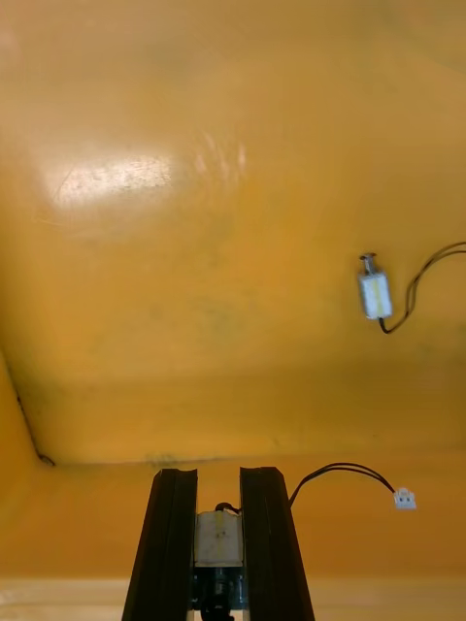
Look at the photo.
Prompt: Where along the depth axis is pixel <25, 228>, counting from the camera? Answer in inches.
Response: 7.1 in

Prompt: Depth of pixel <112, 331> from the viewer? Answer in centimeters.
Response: 19.5 cm

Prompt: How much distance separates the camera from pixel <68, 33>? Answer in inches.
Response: 6.0 in

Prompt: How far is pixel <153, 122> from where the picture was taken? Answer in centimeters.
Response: 16.1 cm

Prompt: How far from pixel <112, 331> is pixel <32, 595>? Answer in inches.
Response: 4.8 in

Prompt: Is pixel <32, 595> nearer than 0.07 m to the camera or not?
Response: No

